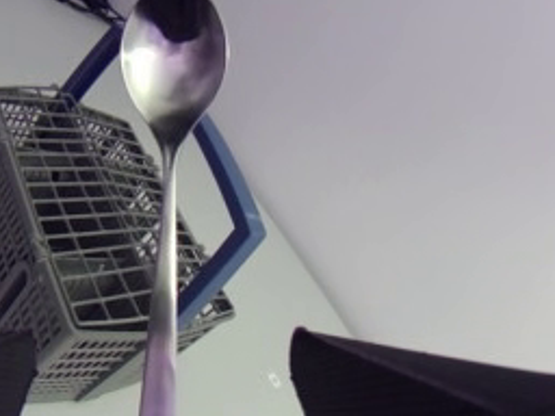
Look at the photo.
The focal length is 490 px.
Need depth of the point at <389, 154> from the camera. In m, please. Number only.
0.776
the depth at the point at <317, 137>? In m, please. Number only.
0.832
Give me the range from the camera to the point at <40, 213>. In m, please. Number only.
0.284
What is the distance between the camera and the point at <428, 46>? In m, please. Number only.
0.741
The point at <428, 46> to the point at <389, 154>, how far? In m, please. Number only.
0.188
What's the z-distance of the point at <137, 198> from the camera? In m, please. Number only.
0.364
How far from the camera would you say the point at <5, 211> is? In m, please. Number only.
0.290
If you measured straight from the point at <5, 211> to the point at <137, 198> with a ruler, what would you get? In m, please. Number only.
0.104
